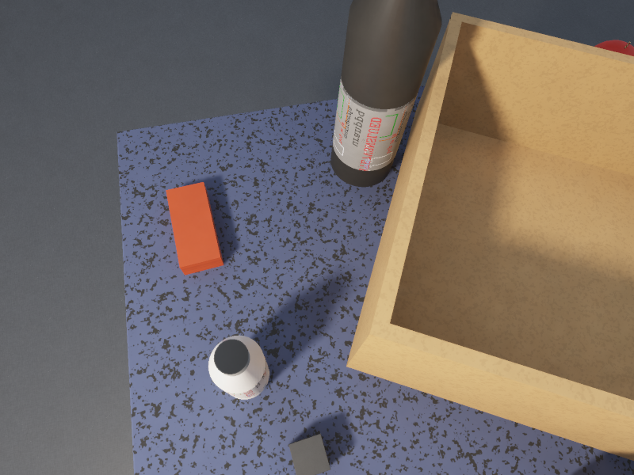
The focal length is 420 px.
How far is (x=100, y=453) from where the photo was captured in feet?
3.875

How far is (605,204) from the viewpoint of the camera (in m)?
0.591

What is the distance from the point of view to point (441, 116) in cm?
62.7

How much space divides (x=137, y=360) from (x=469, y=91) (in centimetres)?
54.0

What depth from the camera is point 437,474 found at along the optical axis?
0.441 meters

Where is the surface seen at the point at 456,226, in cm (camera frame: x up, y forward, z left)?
(1.4, 56.5, -18.7)

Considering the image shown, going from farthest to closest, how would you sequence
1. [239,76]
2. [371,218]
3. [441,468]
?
1. [239,76]
2. [371,218]
3. [441,468]

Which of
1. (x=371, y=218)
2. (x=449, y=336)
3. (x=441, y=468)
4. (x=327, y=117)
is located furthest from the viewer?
(x=327, y=117)

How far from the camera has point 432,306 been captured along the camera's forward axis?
515 mm

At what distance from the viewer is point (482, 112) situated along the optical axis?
597 millimetres

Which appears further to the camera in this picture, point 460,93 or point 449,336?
point 460,93

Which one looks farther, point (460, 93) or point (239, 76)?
point (239, 76)

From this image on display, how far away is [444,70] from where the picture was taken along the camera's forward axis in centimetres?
45.6

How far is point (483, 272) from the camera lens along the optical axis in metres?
0.538

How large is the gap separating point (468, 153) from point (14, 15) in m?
2.228

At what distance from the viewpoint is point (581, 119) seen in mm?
557

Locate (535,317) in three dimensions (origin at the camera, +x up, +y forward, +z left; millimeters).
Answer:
(-98, 516, -268)

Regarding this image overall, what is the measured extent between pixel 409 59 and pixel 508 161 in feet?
0.987

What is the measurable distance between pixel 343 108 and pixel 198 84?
1489mm

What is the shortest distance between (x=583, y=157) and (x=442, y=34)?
161.7 cm

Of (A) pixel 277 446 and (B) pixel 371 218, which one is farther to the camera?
(B) pixel 371 218

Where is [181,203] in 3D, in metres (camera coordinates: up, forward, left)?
(0.044, 0.535, 0.172)

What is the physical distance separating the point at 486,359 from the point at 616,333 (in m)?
0.299
